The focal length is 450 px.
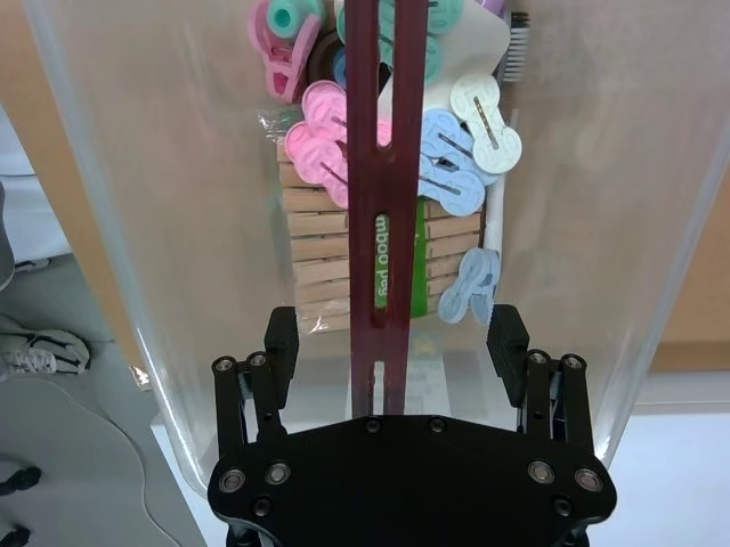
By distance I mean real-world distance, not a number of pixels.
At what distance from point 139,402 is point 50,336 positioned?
272 millimetres

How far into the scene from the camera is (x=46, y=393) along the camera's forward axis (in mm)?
1158

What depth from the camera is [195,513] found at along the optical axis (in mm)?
441

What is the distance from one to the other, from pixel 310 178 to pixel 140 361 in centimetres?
27.3

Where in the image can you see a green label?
(419,274)

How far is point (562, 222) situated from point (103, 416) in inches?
50.89

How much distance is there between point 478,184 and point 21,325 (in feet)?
3.825

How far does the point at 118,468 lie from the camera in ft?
4.252

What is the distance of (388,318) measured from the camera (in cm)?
14.5

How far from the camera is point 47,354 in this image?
3.355 feet

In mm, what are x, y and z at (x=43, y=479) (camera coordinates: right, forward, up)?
(-962, 1337, -619)

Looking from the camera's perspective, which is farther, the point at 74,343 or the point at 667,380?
the point at 74,343

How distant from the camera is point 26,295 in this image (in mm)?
1005

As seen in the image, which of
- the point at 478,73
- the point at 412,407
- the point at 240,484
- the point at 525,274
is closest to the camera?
the point at 240,484

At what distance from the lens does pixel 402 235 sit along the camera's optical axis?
0.425 ft

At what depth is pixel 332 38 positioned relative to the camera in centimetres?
23.0

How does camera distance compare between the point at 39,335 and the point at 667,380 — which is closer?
the point at 667,380

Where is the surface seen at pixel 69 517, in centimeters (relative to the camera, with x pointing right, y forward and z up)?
(-94.8, 142.9, -78.7)
